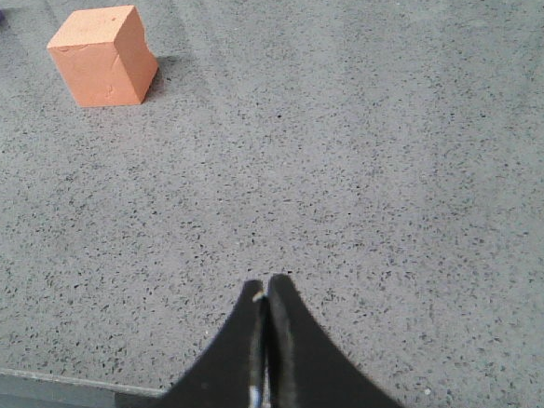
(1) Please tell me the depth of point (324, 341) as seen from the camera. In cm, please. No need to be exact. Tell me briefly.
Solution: Point (324, 341) sits 8 cm from the camera.
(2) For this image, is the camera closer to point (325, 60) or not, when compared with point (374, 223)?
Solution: No.
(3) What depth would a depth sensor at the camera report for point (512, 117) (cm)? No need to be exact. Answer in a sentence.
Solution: From the look of it, point (512, 117) is 33 cm from the camera.
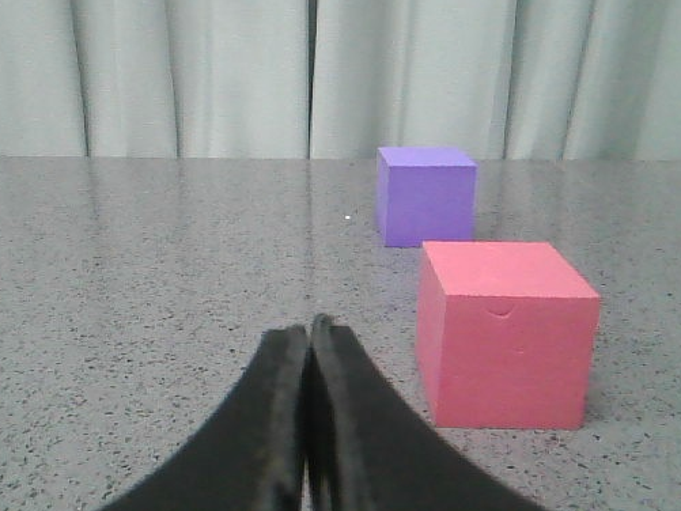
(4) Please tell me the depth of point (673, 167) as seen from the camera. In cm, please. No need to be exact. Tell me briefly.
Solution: Point (673, 167) sits 70 cm from the camera.
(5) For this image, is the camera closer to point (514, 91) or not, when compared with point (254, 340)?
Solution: No.
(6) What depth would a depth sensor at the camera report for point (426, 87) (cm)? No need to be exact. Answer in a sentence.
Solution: From the look of it, point (426, 87) is 70 cm from the camera.
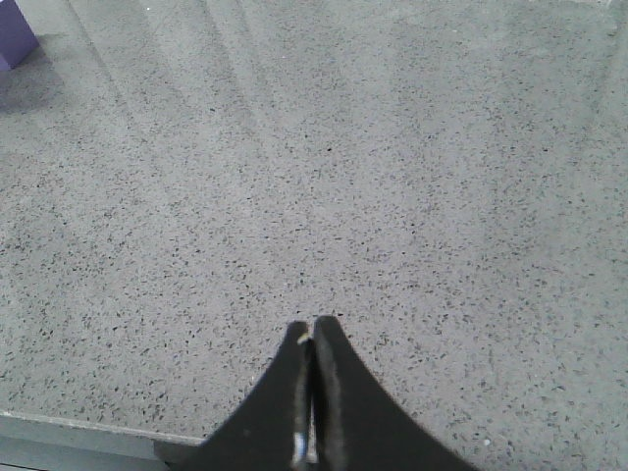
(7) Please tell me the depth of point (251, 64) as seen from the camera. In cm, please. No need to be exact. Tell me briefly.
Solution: Point (251, 64) sits 48 cm from the camera.
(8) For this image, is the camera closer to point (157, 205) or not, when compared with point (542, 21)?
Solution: Yes.
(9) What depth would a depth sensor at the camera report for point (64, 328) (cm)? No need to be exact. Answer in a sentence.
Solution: From the look of it, point (64, 328) is 29 cm from the camera.
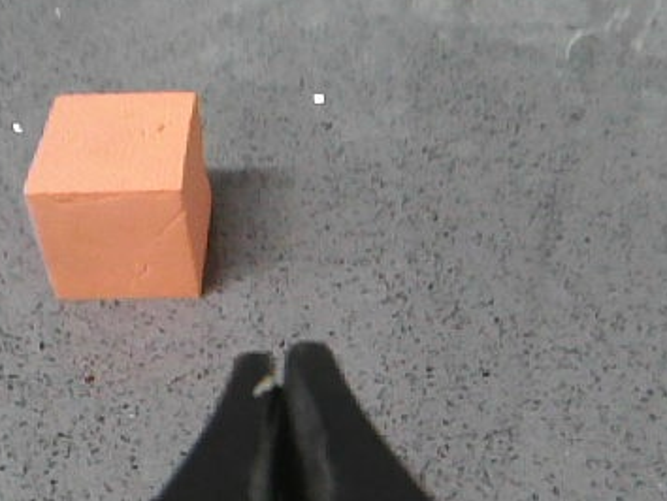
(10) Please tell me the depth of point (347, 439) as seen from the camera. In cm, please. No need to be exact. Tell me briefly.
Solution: Point (347, 439) sits 9 cm from the camera.
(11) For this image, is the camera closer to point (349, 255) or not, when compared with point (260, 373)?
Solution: No.
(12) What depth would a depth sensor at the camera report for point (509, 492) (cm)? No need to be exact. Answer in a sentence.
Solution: From the look of it, point (509, 492) is 32 cm from the camera.
